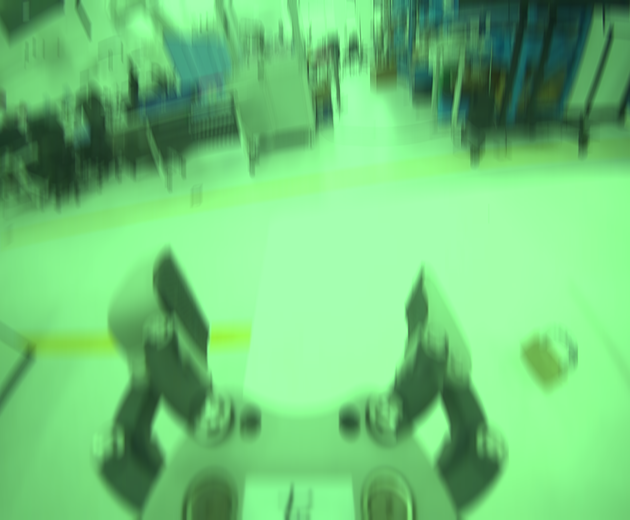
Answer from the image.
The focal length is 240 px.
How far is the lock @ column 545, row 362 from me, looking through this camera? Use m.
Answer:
About 0.22 m.
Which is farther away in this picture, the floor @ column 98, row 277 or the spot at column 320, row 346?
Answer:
The floor @ column 98, row 277.
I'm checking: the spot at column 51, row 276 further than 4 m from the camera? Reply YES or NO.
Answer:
NO.
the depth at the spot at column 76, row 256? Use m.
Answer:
About 1.96 m.
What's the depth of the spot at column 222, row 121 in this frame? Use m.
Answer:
About 2.45 m.
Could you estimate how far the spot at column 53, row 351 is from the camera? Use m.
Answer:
About 1.28 m.
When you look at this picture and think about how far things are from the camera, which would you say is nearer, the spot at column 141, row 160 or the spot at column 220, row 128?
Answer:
The spot at column 220, row 128.
